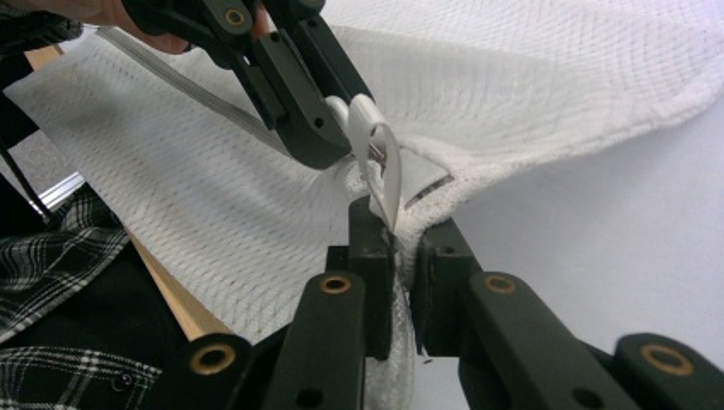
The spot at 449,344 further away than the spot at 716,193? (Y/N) N
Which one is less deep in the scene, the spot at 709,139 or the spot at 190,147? Pretty sure it's the spot at 709,139.
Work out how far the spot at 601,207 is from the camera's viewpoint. I'd estimate 16.9 centimetres.
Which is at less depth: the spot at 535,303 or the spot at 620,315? It looks like the spot at 535,303 is nearer.
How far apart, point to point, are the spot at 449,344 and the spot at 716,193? approx 16.2 centimetres
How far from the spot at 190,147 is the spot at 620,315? Approximately 23.1 centimetres.
